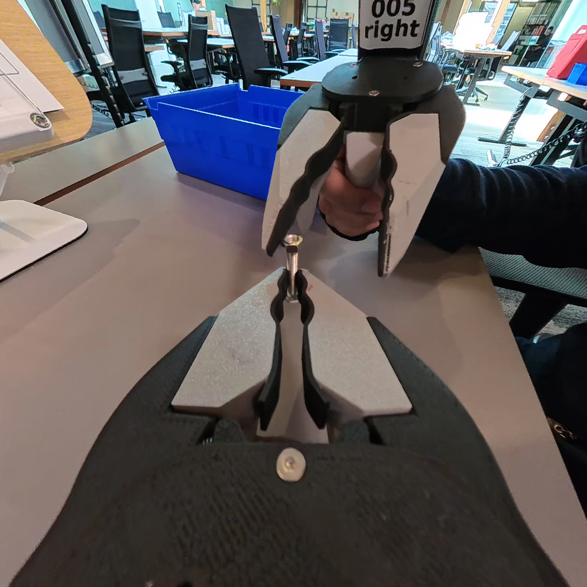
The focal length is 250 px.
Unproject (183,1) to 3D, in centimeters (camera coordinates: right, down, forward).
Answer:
(-219.5, -582.4, 490.5)

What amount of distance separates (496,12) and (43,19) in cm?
702.6

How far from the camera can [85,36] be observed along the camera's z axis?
60.1 cm

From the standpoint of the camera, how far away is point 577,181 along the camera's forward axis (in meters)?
0.261

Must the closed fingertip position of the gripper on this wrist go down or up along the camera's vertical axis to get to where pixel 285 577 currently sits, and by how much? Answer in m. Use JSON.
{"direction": "down", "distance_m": 0.058}

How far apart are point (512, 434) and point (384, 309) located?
0.122 m

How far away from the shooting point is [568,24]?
12.341ft

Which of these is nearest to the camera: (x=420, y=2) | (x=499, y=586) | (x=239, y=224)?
(x=499, y=586)

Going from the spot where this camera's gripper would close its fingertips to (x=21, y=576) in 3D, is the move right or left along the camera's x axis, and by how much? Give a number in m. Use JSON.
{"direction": "left", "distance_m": 0.044}

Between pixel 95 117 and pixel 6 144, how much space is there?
425.4 centimetres

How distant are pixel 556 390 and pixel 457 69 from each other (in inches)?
267.40

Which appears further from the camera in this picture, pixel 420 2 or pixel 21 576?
pixel 420 2

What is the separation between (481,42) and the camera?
14.657ft

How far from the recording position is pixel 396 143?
0.126m

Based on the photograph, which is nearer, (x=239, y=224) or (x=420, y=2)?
(x=420, y=2)

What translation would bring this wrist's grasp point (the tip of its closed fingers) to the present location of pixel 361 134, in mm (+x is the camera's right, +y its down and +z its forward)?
(47, -93, 16)

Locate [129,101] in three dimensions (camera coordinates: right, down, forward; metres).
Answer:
(-1.510, -1.760, 2.264)

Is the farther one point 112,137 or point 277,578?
point 112,137

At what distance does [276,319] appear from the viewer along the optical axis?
0.104 meters

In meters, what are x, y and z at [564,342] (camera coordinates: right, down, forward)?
(0.309, 0.056, 0.281)

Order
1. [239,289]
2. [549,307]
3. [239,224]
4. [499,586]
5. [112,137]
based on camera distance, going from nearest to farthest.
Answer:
[499,586], [239,289], [239,224], [549,307], [112,137]

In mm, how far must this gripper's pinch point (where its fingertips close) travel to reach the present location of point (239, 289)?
110

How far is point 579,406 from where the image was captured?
227 millimetres

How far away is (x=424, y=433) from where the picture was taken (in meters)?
0.059

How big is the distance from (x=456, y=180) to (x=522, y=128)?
15.784 ft

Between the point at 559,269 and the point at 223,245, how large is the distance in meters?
0.510

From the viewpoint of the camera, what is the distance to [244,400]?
0.219ft
